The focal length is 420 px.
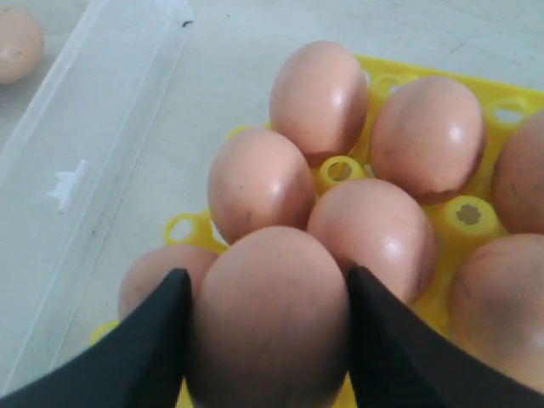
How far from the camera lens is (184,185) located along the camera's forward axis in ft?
0.80

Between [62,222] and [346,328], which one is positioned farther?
[62,222]

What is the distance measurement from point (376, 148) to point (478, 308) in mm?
69

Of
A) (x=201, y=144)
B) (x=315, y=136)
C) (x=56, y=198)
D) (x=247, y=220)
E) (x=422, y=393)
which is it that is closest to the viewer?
(x=422, y=393)

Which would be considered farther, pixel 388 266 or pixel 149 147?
pixel 149 147

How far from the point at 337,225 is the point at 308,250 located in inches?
1.06

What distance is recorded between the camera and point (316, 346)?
0.304 feet

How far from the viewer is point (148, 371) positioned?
0.249 feet

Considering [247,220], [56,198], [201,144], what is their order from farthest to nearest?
1. [201,144]
2. [56,198]
3. [247,220]

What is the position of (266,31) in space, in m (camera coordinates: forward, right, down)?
(0.301, -0.003, -0.111)

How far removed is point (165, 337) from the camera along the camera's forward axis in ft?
0.29

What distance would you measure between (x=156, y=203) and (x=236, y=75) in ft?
0.34

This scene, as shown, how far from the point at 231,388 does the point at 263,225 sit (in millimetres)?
68

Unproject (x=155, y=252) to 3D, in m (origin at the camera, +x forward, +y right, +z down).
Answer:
(0.146, -0.040, 0.023)

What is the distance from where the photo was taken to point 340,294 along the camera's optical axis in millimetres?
103

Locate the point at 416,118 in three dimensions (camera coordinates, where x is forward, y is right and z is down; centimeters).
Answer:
(15.0, 5.2, -2.4)

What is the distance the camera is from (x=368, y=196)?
13.3 centimetres

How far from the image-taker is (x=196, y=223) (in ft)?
0.56

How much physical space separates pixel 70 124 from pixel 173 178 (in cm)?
6.2

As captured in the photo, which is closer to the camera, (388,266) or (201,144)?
(388,266)

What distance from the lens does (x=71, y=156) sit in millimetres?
219

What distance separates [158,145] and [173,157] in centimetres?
1.6

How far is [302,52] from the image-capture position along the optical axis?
177mm
